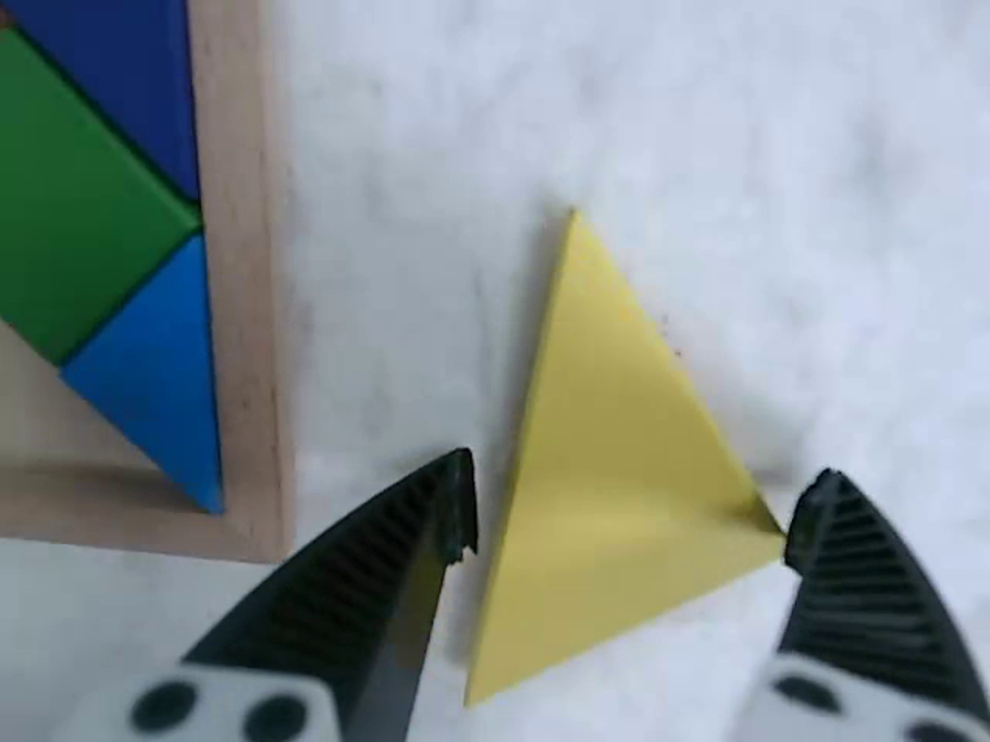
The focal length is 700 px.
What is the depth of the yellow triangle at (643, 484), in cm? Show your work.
True size ≈ 4.2 cm
Opposite edges: (518, 457), (766, 511)
Size in the image = √((766 - 518)² + (511 - 457)²) = 254 px
Depth = focal length × true size / size in the image = 700 × 4.2 / 254 = 11.6 cm
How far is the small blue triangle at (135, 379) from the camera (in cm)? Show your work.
True size ≈ 2.3 cm
Opposite edges: (69, 384), (212, 374)
Size in the image = √((212 - 69)² + (384 - 374)²) = 143 px
Depth = focal length × true size / size in the image = 700 × 2.3 / 143 = 11.3 cm
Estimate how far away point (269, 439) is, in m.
0.11
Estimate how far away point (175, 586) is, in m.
0.14
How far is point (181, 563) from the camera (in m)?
0.14
